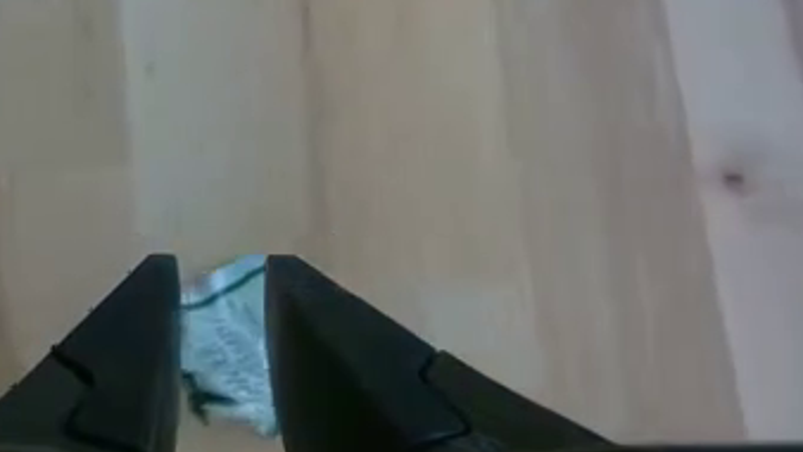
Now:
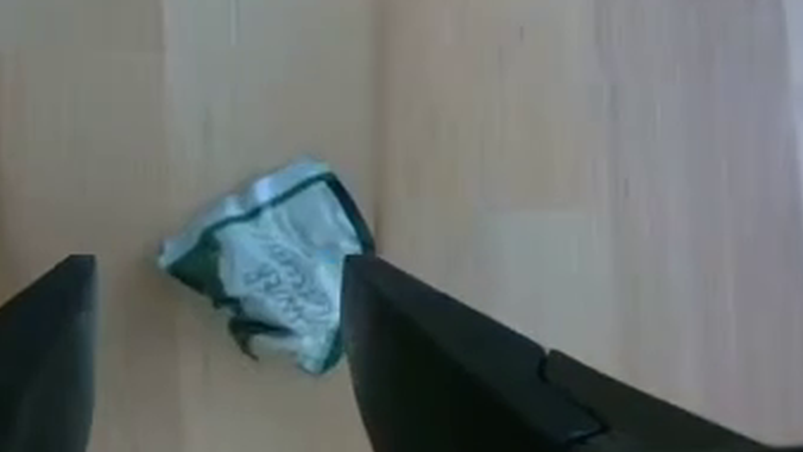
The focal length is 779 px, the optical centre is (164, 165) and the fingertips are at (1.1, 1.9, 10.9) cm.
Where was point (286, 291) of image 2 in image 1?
[231, 366]
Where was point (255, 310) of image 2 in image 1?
[203, 383]
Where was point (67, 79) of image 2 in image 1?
[52, 193]
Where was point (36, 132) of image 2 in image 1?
[27, 238]
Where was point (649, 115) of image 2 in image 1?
[562, 198]
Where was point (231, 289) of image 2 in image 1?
[186, 365]
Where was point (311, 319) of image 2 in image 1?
[253, 390]
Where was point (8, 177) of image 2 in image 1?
[4, 277]
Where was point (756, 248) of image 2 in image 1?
[673, 311]
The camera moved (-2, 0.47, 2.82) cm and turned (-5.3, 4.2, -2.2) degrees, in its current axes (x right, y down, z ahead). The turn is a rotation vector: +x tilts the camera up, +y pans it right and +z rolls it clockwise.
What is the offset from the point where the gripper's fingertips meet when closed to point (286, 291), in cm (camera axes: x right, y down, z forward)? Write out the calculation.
Same point in image 1: (231, 366)
Lens distortion: small
With the camera's turn undone = (231, 366) rotated by (5.3, -4.2, 2.2) degrees = (167, 291)
Disparity in x = 167 − 286 = -119 px
Pixels from centre = 167 − 164 = 3 px
Depth = (focal length × move right − pixels from centre × move ahead) / disparity = (779 × (-2) − 3 × 2.82) / (-119) = (-1558 − 8.46) / (-119) = -1566.46 / (-119) = 13.2 cm
Right of the camera = (x − centre x) × depth / focal length = (286 − 164) × 13.2 / 779 = 2.1 cm
Down from the camera = (y − centre y) × depth / focal length = (291 − 165) × 13.2 / 779 = 2.1 cm
Offset = (right, down, depth) − fingertips = (2.1, 2.1, 13.2) − (1.1, 1.9, 10.9) = (1.0, 0.2, 2.3) cm
Would closing now pinch that exact spot? no
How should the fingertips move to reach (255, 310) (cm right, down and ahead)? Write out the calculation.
Same point in image 1: (203, 383)
Lens distortion: small
With the camera's turn undone = (203, 383) rotated by (5.3, -4.2, 2.2) degrees = (139, 307)
Disparity in x = 139 − 255 = -116 px
Pixels from centre = 139 − 164 = -25 px
Depth = (focal length × move right − pixels from centre × move ahead) / disparity = (779 × (-2) − (-25) × 2.82) / (-116) = (-1558 − (-70.5)) / (-116) = -1487.5 / (-116) = 12.8 cm
Right of the camera = (x − centre x) × depth / focal length = (255 − 164) × 12.8 / 779 = 1.5 cm
Down from the camera = (y − centre y) × depth / focal length = (310 − 165) × 12.8 / 779 = 2.4 cm
Offset = (right, down, depth) − fingertips = (1.5, 2.4, 12.8) − (1.1, 1.9, 10.9) = (0.4, 0.5, 1.9) cm
Would closing now pinch that exact spot? no
